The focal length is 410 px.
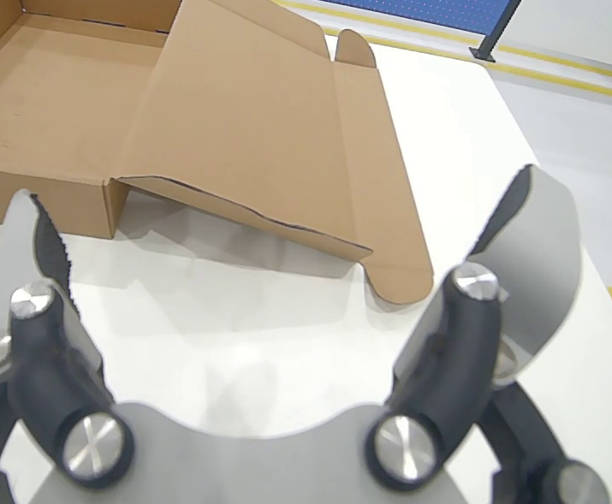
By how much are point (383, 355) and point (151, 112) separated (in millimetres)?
247

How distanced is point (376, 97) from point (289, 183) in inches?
8.44

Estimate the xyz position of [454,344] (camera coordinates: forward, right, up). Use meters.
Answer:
(0.080, 0.026, -0.016)

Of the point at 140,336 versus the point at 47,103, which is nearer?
the point at 140,336

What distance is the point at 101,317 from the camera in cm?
27.3

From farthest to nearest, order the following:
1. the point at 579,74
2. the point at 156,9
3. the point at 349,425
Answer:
the point at 579,74 → the point at 156,9 → the point at 349,425

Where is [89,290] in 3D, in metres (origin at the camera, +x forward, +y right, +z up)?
(0.280, -0.150, -0.029)

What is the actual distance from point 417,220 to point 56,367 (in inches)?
13.79

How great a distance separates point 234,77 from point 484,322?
35.9 cm

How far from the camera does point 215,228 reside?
1.092 feet

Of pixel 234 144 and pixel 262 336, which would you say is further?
pixel 234 144

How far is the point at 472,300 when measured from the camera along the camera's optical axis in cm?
8.4

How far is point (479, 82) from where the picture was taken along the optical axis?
56.4 cm

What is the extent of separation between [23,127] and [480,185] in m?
0.46

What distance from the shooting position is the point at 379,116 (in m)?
0.46

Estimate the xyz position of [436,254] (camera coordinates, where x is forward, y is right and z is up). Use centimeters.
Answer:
(37.6, 11.3, -0.1)

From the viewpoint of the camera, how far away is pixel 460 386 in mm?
76

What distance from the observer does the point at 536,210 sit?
9.3 centimetres

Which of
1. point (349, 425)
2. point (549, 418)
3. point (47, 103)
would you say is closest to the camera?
point (349, 425)

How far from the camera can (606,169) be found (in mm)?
1927

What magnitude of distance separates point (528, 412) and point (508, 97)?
2409 mm

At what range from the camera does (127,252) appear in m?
0.30

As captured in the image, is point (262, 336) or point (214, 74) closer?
point (262, 336)
